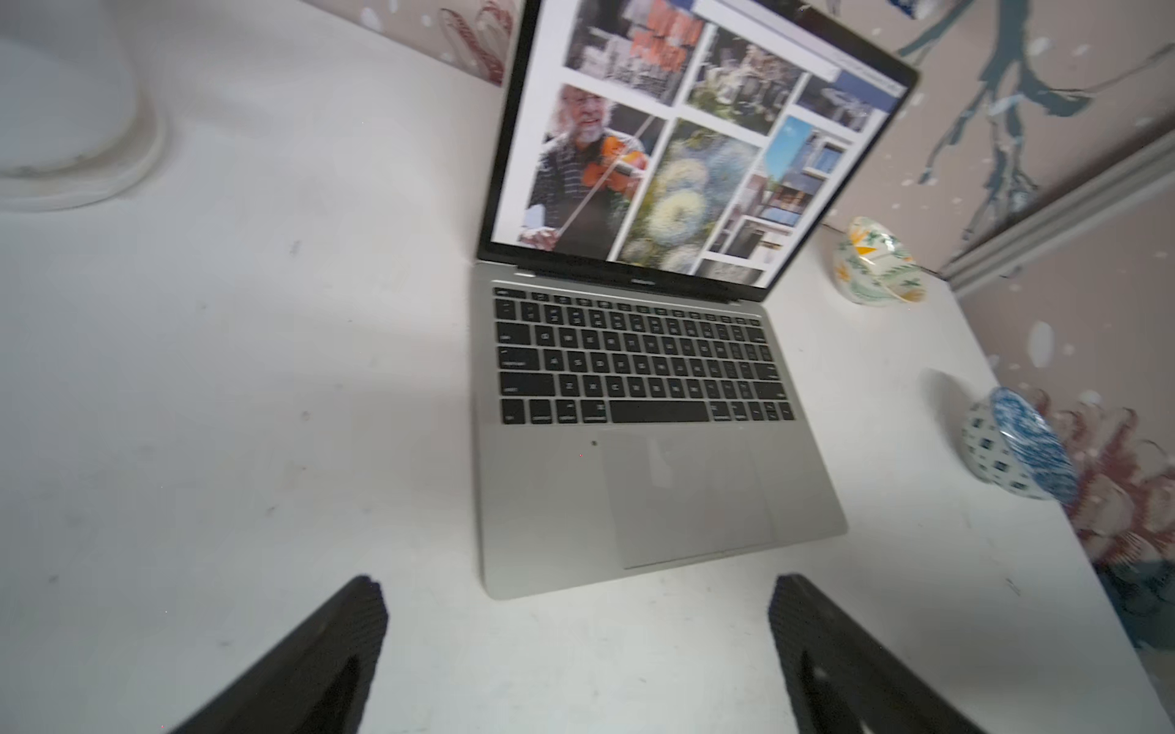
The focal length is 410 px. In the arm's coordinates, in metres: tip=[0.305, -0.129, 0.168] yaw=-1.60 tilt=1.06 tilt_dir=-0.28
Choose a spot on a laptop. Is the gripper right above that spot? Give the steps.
Laptop: pixel (695, 120)
Spot straight below the gripper: (459, 608)
Gap right in the image ≈ 0.097 m
Gap up in the image ≈ 0.271 m
Image right, in the arm's axes = (cos(yaw), sin(yaw)) = (cos(-1.60), sin(-1.60)) = (-0.029, -1.000)
Image up, in the arm's axes = (-sin(yaw), cos(yaw)) = (1.000, -0.029)
Move = gap right * image right + gap up * image up = 0.097 * (-0.029, -1.000) + 0.271 * (1.000, -0.029) = (0.268, -0.105) m
Goal = tip + move = (0.305, -0.129) + (0.268, -0.105) = (0.573, -0.234) m
Distance to move = sqrt(0.268^2 + (-0.105)^2) = 0.288 m
Lined up (within 0.02 m)? 0.288 >= 0.02, so no
